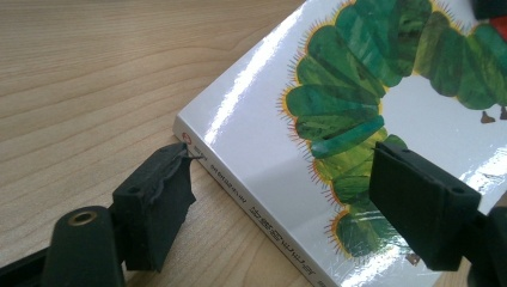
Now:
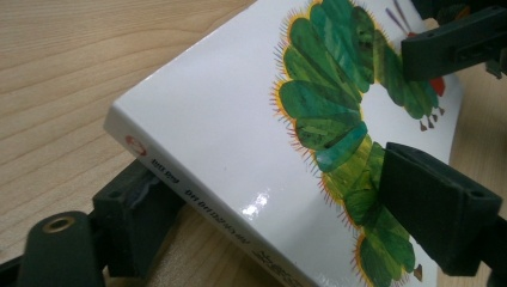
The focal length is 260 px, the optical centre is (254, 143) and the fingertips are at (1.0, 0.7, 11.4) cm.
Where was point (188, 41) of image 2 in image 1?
[217, 58]
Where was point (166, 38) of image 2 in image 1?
[199, 55]
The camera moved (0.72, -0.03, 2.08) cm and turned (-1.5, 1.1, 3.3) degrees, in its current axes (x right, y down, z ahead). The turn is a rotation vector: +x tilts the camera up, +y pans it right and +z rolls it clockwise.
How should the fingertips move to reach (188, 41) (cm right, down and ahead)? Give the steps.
In image 1: (217, 58)
Lens distortion: small
With the camera's turn undone = (217, 58) rotated by (1.5, -1.1, -3.3) degrees = (206, 53)
Shift in x = 206 − 188 = 18 px
Pixels from centre = 206 − 254 = -48 px
Depth = (focal length × move right − pixels from centre × move ahead) / shift = (260 × 0.72 − (-48) × 2.08) / 18 = (187.2 − (-99.84)) / 18 = 287.04 / 18 = 15.9 cm
Right of the camera = (x − centre x) × depth / focal length = (188 − 254) × 15.9 / 260 = -4.0 cm
Down from the camera = (y − centre y) × depth / focal length = (41 − 143) × 15.9 / 260 = -6.2 cm
From the fingertips = (right, down, depth) − fingertips = (-4.0, -6.2, 15.9) − (1.0, 0.7, 11.4) = (-5.0, -6.9, 4.5) cm
Is that point where the fingertips would close? no
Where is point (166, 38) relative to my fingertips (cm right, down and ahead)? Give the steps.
In image 1: (199, 55)
Lens distortion: small
With the camera's turn undone = (199, 55) rotated by (1.5, -1.1, -3.3) degrees = (188, 50)
Shift in x = 188 − 166 = 22 px
Pixels from centre = 188 − 254 = -66 px
Depth = (focal length × move right − pixels from centre × move ahead) / shift = (260 × 0.72 − (-66) × 2.08) / 22 = (187.2 − (-137.28)) / 22 = 324.48 / 22 = 14.7 cm
Right of the camera = (x − centre x) × depth / focal length = (166 − 254) × 14.7 / 260 = -5.0 cm
Down from the camera = (y − centre y) × depth / focal length = (38 − 143) × 14.7 / 260 = -5.9 cm
From the fingertips = (right, down, depth) − fingertips = (-5.0, -5.9, 14.7) − (1.0, 0.7, 11.4) = (-6.0, -6.6, 3.3) cm
Is that point where the fingertips would close? no
